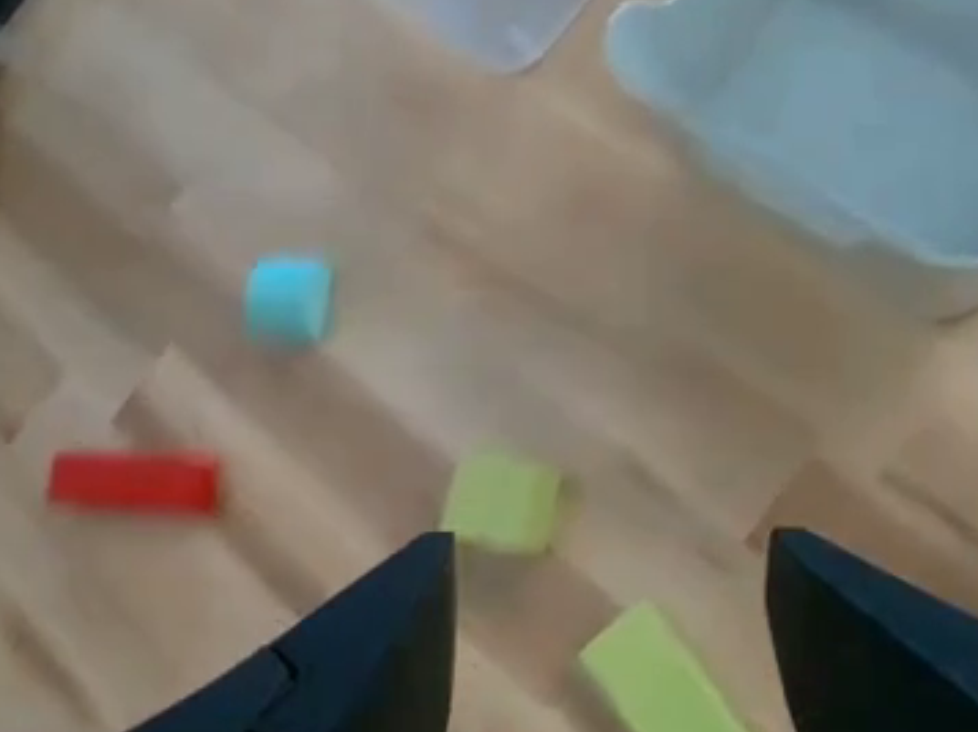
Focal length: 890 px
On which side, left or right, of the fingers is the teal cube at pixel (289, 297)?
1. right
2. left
2. left
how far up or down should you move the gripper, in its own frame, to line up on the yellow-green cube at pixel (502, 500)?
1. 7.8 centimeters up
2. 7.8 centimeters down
2. 7.8 centimeters down
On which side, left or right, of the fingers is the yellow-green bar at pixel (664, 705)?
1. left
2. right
2. right
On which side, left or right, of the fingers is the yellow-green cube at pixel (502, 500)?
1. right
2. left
2. left
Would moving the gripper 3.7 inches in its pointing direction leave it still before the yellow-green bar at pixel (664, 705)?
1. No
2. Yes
2. Yes
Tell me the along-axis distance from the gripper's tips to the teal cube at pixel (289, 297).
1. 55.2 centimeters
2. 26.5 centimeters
2. 26.5 centimeters
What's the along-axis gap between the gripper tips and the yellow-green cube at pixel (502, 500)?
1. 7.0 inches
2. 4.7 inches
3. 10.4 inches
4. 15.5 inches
1. 7.0 inches
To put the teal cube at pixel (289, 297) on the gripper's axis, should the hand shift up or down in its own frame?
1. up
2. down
2. down
